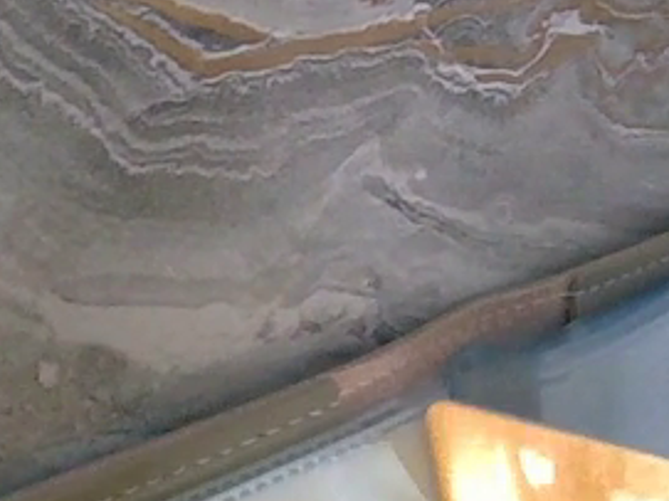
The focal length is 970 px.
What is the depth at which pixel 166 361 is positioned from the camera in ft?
0.357

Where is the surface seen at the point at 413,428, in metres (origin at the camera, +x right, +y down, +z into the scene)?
(0.010, 0.024, 0.133)

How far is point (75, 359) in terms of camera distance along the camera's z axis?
101 mm

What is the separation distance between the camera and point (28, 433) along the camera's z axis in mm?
100

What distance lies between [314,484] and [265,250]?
3.2cm

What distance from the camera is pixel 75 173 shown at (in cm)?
9.6

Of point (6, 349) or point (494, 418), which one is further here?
point (494, 418)

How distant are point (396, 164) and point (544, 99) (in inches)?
1.07

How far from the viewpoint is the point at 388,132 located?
0.397 ft

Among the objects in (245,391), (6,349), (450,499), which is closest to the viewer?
(6,349)

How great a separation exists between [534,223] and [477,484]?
3.7cm

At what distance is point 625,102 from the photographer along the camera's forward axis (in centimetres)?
14.8

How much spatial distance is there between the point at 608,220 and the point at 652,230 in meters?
0.012

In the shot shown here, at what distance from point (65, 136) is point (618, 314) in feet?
0.302

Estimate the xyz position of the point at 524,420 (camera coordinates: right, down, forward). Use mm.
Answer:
(25, 22, 133)

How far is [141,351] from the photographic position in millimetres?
106

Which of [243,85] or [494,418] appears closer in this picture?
[243,85]

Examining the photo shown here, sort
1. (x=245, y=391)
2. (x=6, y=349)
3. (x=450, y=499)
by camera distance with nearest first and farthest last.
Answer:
1. (x=6, y=349)
2. (x=245, y=391)
3. (x=450, y=499)

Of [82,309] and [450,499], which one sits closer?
[82,309]

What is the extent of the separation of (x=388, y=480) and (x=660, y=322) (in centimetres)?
5.4

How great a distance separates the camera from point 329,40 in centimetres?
11.2

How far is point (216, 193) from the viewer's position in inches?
4.22

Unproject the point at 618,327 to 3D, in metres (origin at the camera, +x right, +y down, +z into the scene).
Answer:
(0.042, 0.011, 0.151)
